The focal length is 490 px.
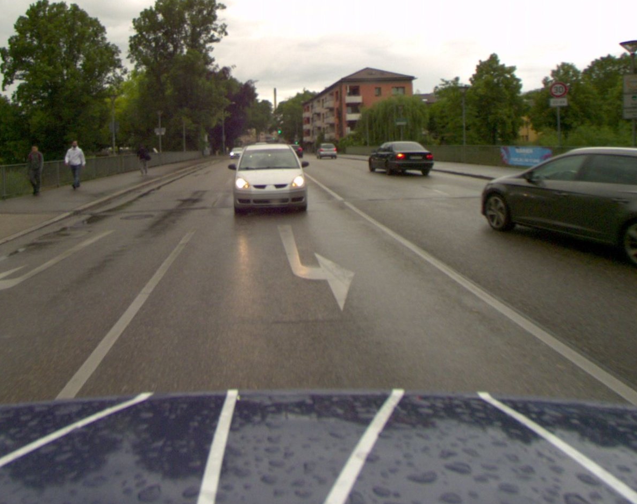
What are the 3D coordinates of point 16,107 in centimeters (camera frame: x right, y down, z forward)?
(-3587, -1635, 5097)

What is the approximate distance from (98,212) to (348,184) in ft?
28.7

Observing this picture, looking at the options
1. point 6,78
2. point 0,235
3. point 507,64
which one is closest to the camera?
point 0,235

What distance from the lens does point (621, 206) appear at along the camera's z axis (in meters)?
6.68

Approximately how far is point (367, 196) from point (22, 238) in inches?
361

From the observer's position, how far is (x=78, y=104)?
52.0 meters

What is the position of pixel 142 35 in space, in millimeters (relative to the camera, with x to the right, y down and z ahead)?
(-22316, -26941, 55544)

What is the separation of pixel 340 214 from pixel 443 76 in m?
61.7

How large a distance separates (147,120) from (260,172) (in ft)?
209

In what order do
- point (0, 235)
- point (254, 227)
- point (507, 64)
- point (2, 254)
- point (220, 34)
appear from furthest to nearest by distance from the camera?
point (507, 64)
point (220, 34)
point (254, 227)
point (0, 235)
point (2, 254)

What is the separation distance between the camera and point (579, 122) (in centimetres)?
5920

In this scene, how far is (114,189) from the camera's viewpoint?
1678 centimetres

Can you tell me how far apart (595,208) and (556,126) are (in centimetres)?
7337

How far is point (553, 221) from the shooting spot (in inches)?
293

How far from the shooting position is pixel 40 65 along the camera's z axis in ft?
157

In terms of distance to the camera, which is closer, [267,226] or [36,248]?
[36,248]

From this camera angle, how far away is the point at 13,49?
51.7 meters

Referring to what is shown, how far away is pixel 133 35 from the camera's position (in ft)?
179

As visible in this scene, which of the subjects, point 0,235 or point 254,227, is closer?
point 0,235

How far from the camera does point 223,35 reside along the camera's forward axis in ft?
203

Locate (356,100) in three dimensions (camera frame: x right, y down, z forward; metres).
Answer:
(5.65, -23.81, 76.54)

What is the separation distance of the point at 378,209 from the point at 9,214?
9040 mm
